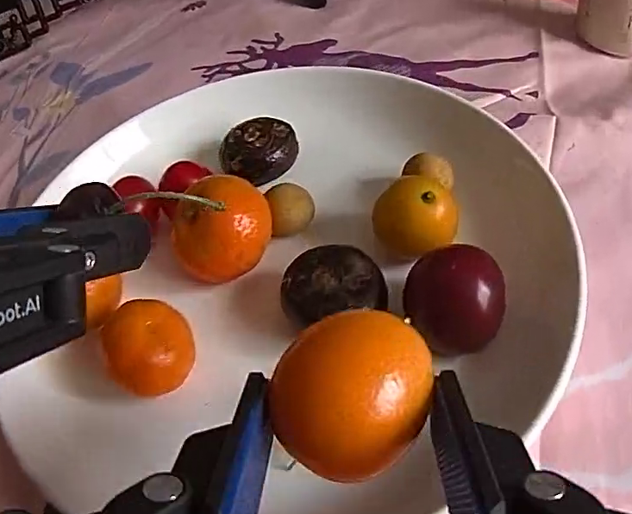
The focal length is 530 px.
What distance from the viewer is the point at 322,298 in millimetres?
196

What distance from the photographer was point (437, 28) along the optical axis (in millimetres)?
368

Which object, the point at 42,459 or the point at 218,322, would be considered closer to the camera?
the point at 42,459

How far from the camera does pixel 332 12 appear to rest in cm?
41.0

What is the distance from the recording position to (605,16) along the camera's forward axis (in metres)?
0.310

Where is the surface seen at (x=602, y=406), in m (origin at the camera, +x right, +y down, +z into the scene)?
(0.108, 0.057, 0.175)

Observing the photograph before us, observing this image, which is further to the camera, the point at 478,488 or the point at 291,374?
the point at 291,374

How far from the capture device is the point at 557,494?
0.070m

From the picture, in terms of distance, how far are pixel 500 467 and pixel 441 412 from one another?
0.081ft

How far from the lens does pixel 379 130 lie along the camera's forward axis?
27.3 centimetres

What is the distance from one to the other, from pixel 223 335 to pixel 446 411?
0.132 meters

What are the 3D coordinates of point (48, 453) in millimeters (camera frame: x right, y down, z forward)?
(-100, 72, 169)

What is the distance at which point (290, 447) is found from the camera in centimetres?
11.2

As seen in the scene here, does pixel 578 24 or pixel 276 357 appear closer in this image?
pixel 276 357

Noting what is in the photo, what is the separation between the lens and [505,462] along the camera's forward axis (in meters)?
0.083

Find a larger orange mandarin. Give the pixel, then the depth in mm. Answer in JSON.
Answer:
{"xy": [351, 394], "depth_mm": 107}

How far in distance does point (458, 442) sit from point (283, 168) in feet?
0.641
